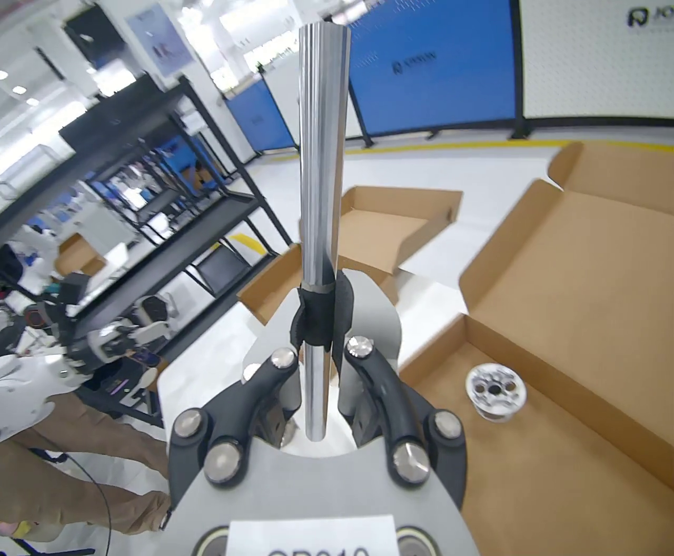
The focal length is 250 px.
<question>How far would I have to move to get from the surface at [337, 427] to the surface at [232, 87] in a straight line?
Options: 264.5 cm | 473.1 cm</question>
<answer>473.1 cm</answer>
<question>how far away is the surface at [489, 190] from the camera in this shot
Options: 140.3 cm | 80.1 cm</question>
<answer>140.3 cm</answer>
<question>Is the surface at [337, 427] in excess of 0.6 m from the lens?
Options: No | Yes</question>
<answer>No</answer>
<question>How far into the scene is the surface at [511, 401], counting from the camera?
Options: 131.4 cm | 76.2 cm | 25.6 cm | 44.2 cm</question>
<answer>25.6 cm</answer>
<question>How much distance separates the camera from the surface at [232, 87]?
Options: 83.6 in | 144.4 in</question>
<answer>144.4 in</answer>
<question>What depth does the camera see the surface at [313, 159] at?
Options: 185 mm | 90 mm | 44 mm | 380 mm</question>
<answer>90 mm</answer>
